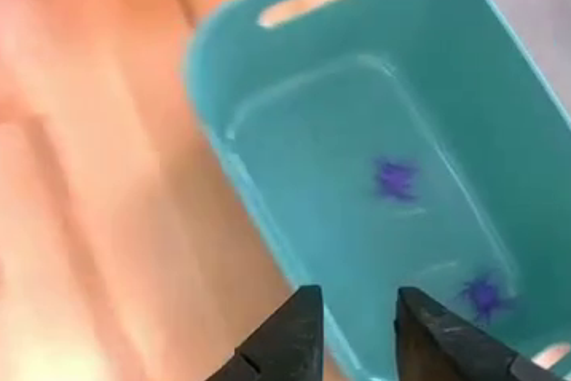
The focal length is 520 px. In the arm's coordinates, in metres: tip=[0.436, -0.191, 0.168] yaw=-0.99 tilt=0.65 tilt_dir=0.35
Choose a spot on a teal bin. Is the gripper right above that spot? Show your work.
Teal bin: at (410, 166)
Going straight down, the gripper lands at: (284, 350)
Offset right in the image ≈ 0.069 m
Offset up in the image ≈ 0.104 m
Image right, in the arm's axes = (cos(yaw), sin(yaw)) = (cos(-0.99), sin(-0.99)) = (0.549, -0.836)
Image up, in the arm's axes = (-sin(yaw), cos(yaw)) = (0.836, 0.549)
Move = offset right × image right + offset up × image up = 0.069 × (0.549, -0.836) + 0.104 × (0.836, 0.549) = (0.125, -0.001) m
Goal = tip + move = (0.436, -0.191) + (0.125, -0.001) = (0.561, -0.192) m
Length of the move = √(0.125² + (-0.001)²) = 0.125 m
Lined up (within 0.02 m)? 0.125 ≥ 0.02, so no
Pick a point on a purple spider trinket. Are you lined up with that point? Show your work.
Purple spider trinket: at (485, 295)
Going straight down, the gripper lands at: (284, 350)
Offset right in the image ≈ 0.112 m
Offset up in the image ≈ 0.032 m
Image right, in the arm's axes = (cos(yaw), sin(yaw)) = (cos(-0.99), sin(-0.99)) = (0.549, -0.836)
Image up, in the arm's axes = (-sin(yaw), cos(yaw)) = (0.836, 0.549)
Move = offset right × image right + offset up × image up = 0.112 × (0.549, -0.836) + 0.032 × (0.836, 0.549) = (0.088, -0.076) m
Goal = tip + move = (0.436, -0.191) + (0.088, -0.076) = (0.524, -0.267) m
Length of the move = √(0.088² + (-0.076)²) = 0.116 m
Lined up (within 0.02 m)? 0.116 ≥ 0.02, so no
